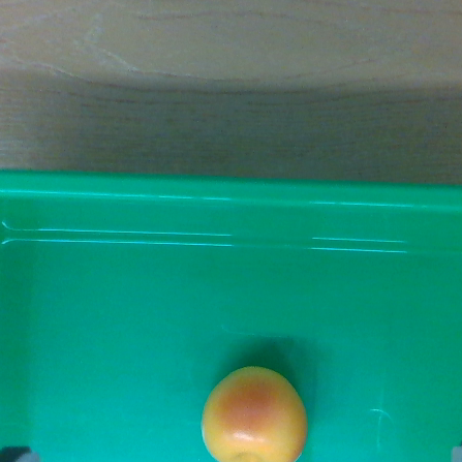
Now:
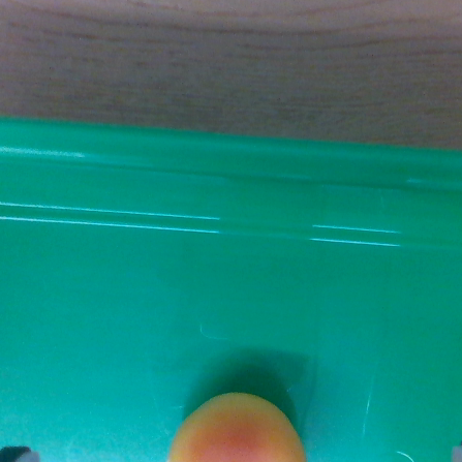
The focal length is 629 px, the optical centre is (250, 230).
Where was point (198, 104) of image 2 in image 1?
[215, 149]
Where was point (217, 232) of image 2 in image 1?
[232, 245]
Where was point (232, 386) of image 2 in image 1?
[248, 363]
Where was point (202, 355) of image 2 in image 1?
[224, 340]
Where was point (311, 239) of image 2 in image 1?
[305, 248]
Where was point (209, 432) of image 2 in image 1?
[232, 394]
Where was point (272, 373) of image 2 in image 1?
[278, 352]
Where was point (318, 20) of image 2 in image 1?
[303, 81]
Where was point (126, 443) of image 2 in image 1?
[168, 411]
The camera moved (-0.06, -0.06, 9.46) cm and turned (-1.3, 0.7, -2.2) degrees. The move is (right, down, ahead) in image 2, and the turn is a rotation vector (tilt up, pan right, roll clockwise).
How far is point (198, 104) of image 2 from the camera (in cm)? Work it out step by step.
In image 1: (215, 149)
Lens distortion: small
Corrected for the turn = (215, 149) rotated by (1.3, -0.7, 2.2) degrees = (211, 133)
Parallax in y = 133 - 104 = 29 px
Pixels from centre = 133 - 230 = -97 px
Depth = (focal length × move down - pixels from centre × move ahead) / parallax = (629 × (-0.06) - (-97) × 9.46) / 29 = (-37.74 - (-917.62)) / 29 = 879.88 / 29 = 30.3 cm
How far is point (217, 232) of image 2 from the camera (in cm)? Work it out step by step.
In image 1: (232, 245)
Lens distortion: small
Corrected for the turn = (232, 245) rotated by (1.3, -0.7, 2.2) degrees = (224, 230)
Parallax in x = 224 - 217 = 7 px, too small to triangulate
Estimated depth ≈ 30.9 cm
